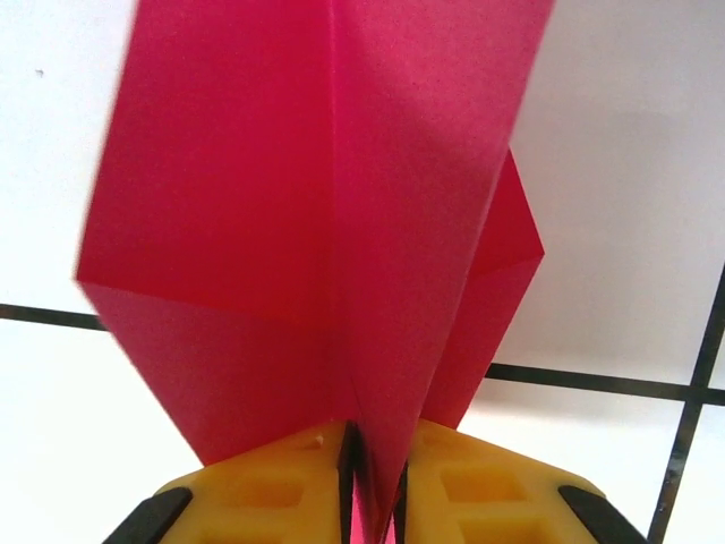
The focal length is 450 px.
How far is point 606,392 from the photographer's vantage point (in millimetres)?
104

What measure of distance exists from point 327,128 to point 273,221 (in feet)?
0.07

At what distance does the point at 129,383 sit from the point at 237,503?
0.06 m

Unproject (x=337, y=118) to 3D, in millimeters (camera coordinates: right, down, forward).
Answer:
(-4, -28, 79)

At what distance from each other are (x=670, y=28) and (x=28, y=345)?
0.16 metres

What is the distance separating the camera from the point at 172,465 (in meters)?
0.12

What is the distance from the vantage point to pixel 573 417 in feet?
0.35

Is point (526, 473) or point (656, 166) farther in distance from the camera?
point (656, 166)

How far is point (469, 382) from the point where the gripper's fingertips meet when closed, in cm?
2.5

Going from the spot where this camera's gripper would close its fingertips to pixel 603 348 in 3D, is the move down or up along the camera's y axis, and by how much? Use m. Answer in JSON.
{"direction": "up", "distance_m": 0.018}

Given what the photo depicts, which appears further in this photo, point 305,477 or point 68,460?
point 68,460

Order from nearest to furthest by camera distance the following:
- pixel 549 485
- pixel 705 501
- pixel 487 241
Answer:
1. pixel 549 485
2. pixel 487 241
3. pixel 705 501

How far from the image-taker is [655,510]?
11.0 cm

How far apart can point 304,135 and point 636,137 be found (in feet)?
0.22

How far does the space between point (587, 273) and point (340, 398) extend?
0.06 m

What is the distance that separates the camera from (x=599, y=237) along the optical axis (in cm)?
9.6

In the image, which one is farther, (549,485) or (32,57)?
(32,57)

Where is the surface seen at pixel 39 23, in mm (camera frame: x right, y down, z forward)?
(-70, -55, 96)

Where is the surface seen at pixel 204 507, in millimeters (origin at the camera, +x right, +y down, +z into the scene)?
(-21, 31, 60)

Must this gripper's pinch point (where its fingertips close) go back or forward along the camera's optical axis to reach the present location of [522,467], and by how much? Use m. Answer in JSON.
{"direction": "back", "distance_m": 0.025}

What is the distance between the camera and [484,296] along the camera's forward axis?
8.5 cm

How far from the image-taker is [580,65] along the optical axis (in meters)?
0.09

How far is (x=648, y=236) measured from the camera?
95 millimetres

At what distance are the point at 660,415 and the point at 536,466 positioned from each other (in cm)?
5.6

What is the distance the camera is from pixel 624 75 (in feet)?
0.29

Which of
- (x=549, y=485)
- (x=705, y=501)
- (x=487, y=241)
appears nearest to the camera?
(x=549, y=485)

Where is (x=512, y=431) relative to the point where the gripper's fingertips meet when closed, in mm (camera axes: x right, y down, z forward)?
(34, 3, 15)
